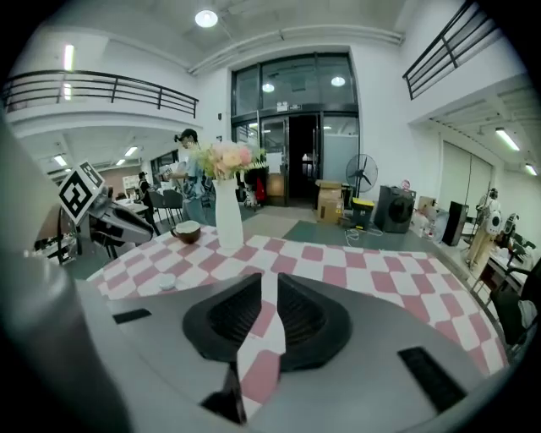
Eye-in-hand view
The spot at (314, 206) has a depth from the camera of 11 ft.
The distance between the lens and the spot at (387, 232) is 6 ft.
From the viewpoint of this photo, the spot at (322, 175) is 10 ft away.
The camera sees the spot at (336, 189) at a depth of 9 ft.
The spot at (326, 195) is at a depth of 9 ft.
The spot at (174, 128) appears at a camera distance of 9 ft.
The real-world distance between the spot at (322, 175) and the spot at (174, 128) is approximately 14 ft.
